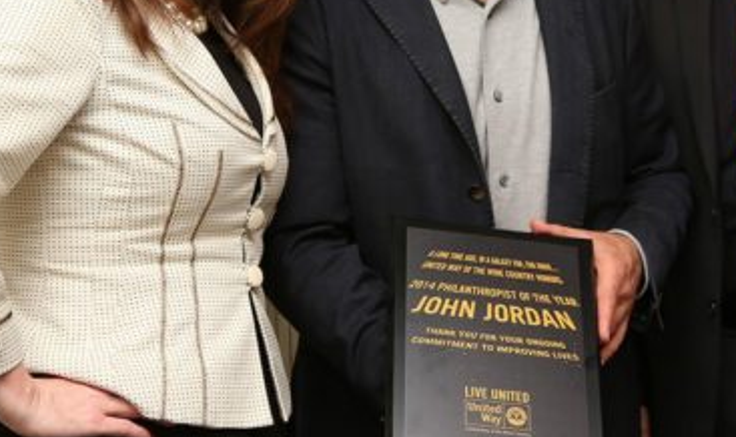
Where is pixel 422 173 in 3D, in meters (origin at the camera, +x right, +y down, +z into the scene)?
(0.08, -0.06, 2.10)

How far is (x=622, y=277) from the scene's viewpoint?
2.03 metres

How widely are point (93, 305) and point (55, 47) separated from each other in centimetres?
29

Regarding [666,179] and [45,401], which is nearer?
[45,401]

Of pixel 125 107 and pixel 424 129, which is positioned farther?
pixel 424 129

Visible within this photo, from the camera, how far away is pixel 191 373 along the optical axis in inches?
67.9

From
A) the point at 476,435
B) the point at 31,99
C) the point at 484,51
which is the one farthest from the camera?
the point at 484,51

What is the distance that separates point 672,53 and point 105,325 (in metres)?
1.13

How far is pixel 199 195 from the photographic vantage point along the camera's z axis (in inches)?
68.1

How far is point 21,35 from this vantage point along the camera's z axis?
156cm

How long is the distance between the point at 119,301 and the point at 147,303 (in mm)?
34

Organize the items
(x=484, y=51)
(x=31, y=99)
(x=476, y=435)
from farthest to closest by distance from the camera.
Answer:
(x=484, y=51)
(x=476, y=435)
(x=31, y=99)

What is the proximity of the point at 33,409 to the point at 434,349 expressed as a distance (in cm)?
50

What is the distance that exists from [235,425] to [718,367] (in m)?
0.91

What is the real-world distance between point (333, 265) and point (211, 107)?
37cm

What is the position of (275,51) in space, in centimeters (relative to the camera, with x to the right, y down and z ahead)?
(-12, -23, 200)

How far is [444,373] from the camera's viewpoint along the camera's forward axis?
1.85 metres

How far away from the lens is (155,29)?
173cm

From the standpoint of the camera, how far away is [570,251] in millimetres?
1965

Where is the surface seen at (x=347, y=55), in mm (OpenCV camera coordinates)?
(-29, -234, 2131)

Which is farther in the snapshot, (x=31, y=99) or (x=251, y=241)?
(x=251, y=241)

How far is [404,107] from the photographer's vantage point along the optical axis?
6.89ft

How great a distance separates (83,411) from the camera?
1.64 m
